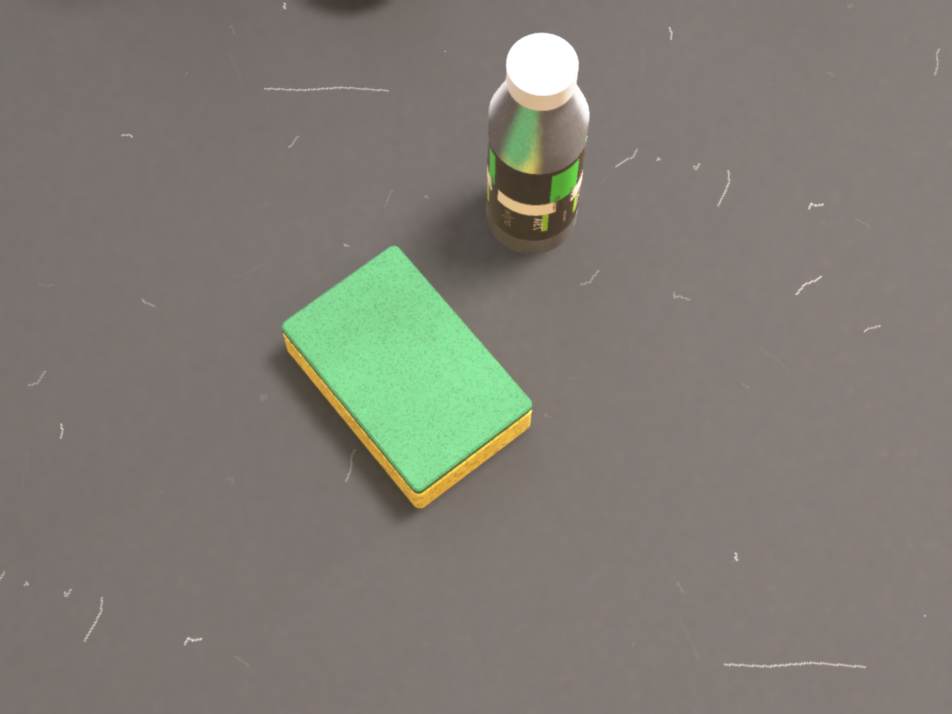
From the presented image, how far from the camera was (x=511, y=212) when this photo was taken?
32.18 inches

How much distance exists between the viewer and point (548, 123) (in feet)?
2.455

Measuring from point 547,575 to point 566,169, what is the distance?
18.4 centimetres

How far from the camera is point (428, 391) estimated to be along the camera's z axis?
31.29 inches

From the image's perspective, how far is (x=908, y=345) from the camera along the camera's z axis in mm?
836

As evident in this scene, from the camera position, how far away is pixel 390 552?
796 millimetres

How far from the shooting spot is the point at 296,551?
796 millimetres

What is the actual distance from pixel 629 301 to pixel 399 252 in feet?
0.378

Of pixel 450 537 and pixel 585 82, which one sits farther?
pixel 585 82

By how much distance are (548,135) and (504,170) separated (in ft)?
0.127

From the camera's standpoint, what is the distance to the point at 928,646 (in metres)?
0.781

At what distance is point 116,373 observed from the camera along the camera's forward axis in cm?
82.9

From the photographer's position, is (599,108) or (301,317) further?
(599,108)

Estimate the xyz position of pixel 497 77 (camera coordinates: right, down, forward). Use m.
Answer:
(0.011, -0.143, 0.891)

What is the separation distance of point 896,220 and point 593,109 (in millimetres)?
161

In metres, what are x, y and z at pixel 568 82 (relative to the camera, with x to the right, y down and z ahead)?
(0.039, -0.115, 0.730)

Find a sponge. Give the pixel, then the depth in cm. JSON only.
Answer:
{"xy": [407, 376], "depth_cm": 79.8}
